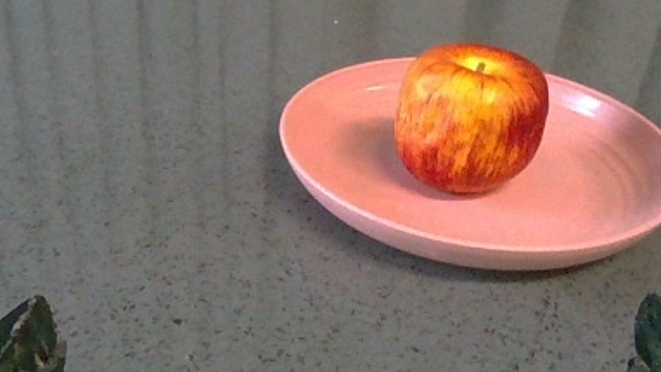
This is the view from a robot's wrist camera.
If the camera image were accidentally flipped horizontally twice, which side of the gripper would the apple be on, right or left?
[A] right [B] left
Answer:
[A] right
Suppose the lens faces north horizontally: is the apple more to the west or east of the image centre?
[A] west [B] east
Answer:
[B] east
